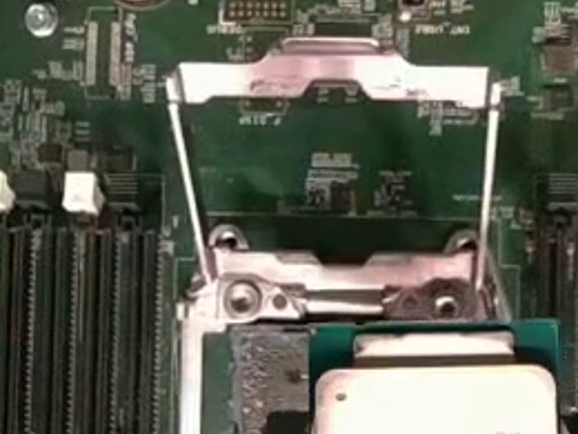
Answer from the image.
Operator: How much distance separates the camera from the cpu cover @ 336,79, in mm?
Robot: 204 mm
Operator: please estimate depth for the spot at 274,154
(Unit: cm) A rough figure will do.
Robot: 21 cm
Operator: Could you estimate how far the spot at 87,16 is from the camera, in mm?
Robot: 212 mm
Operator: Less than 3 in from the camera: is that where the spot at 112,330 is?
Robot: No
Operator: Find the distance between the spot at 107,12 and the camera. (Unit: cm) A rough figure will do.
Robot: 21 cm
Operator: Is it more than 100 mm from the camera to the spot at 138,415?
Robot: Yes
